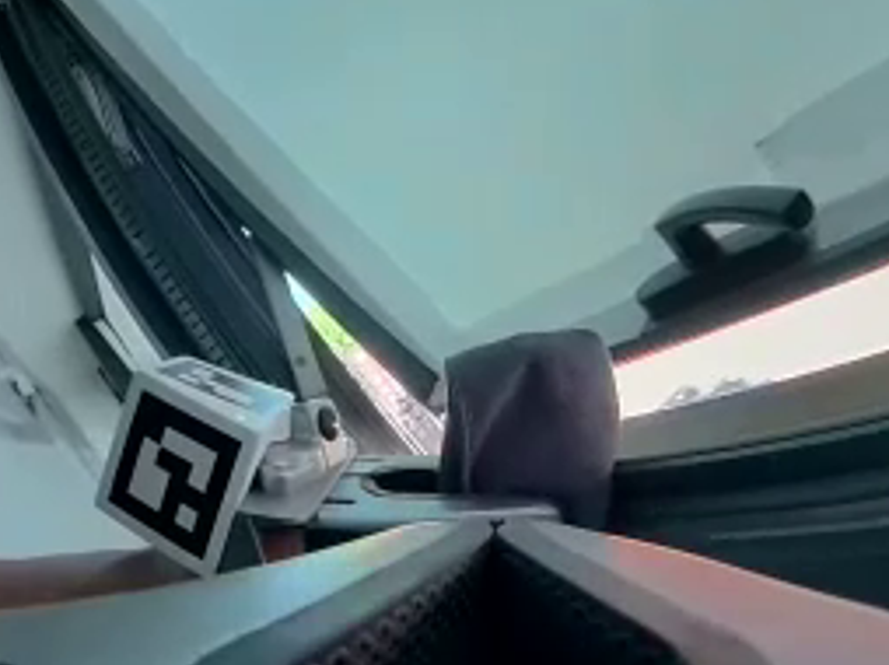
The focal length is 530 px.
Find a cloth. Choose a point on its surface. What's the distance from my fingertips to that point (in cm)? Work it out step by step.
Where the fingertips would meet: at (478, 525), depth ~ 10.7 cm
Cloth: at (533, 414), depth ~ 23.5 cm
Forward = object depth - fingertip depth = 23.5 - 10.7 = 12.8 cm
Right of the fingertips ~ 1.7 cm
Down from the fingertips ~ 0.9 cm
Distance = sqrt(forward**2 + right**2 + down**2) = sqrt(12.8**2 + 1.7**2 + 0.9**2) = 12.9 cm
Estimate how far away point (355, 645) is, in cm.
6.7
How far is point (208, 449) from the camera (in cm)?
18.6
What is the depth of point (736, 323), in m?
0.31
